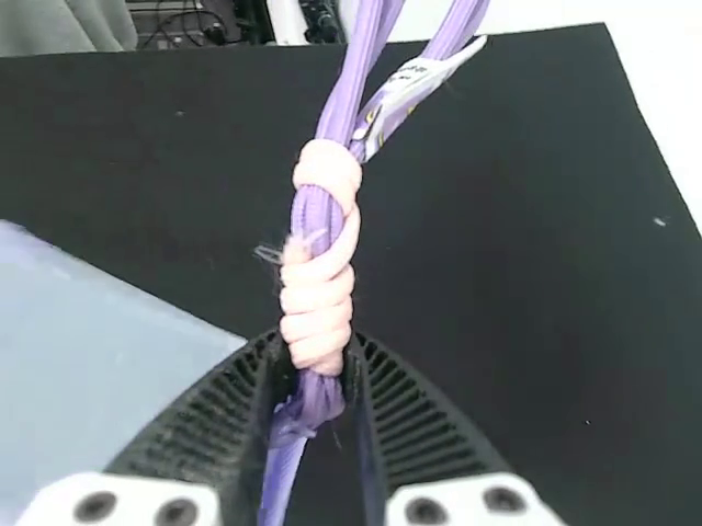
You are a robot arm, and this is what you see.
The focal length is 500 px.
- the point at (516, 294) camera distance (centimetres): 31.4
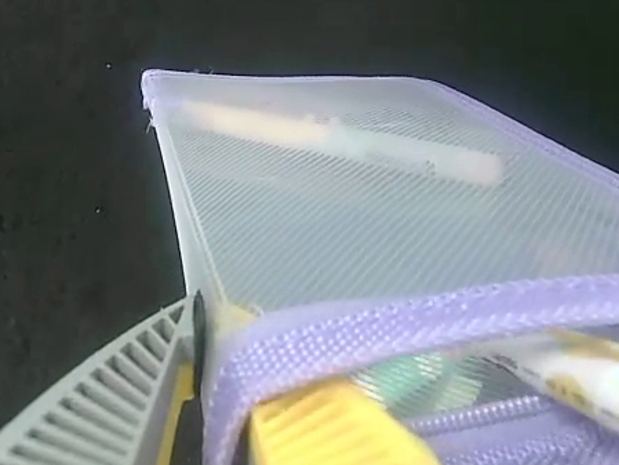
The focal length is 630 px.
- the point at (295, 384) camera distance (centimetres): 10.2
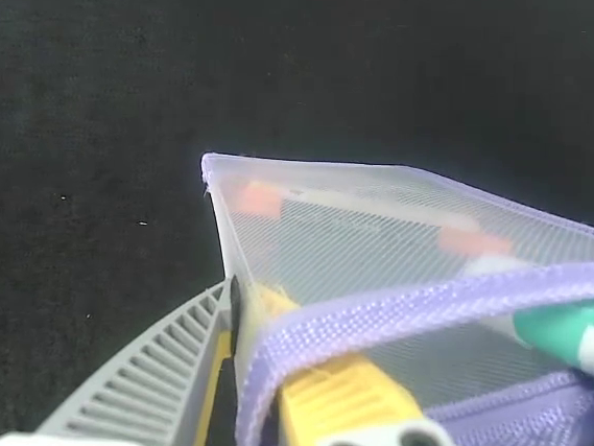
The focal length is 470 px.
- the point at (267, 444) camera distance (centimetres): 10.3
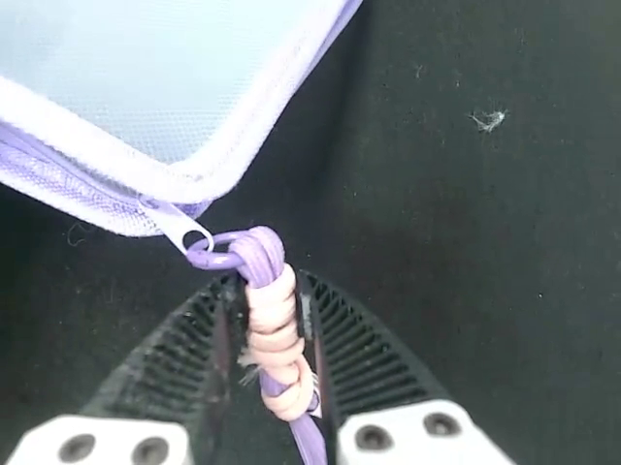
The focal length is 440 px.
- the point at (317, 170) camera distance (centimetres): 23.2
